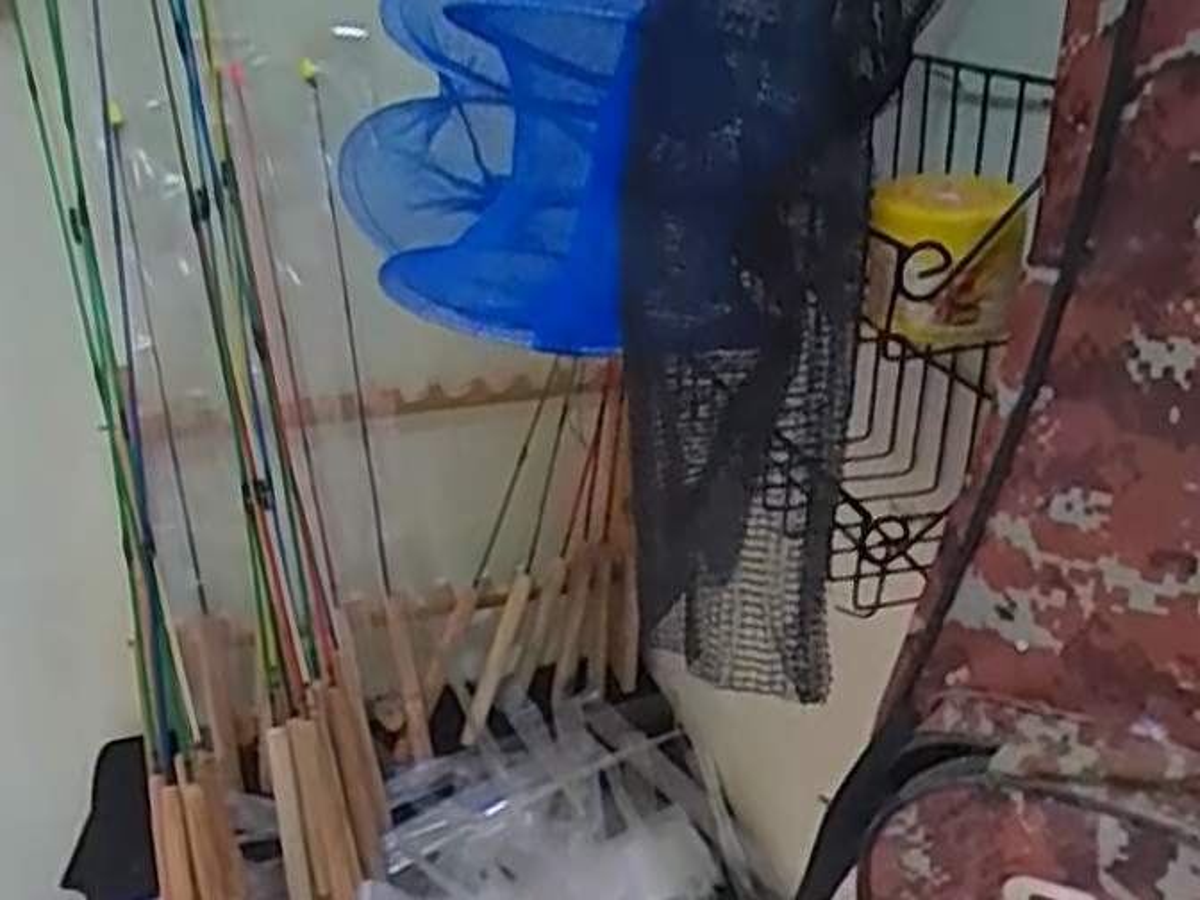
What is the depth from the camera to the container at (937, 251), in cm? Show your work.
Opposite edges: (945, 174), (945, 350)
Real size across the line of sight ≈ 7.8 cm
Apparent size = 350 - 174 = 176 px
Focal length ≈ 1210 px
Depth = focal length × real size / apparent size = 1210 × 7.8 / 176 = 53.6 cm
